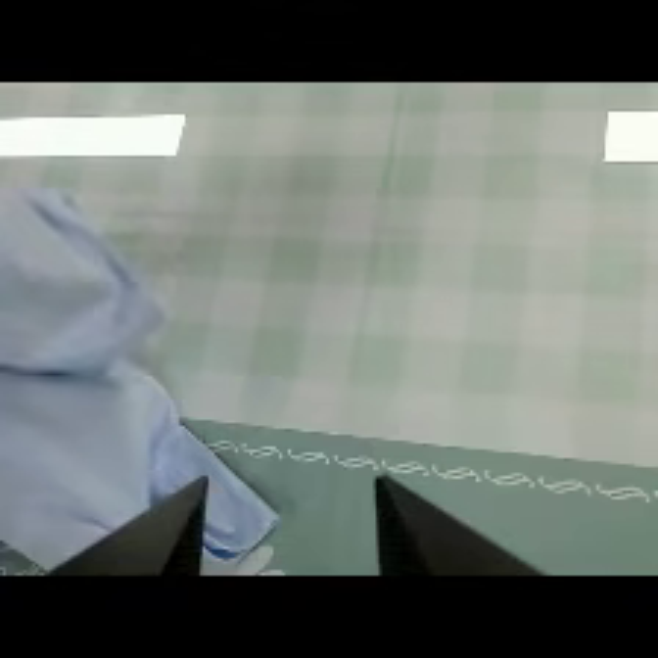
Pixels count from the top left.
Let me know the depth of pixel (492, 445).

18.3 inches.

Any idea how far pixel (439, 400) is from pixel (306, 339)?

4.4 inches.

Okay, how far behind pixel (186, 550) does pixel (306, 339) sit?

14.1 inches.

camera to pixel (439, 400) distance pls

19.0 inches.

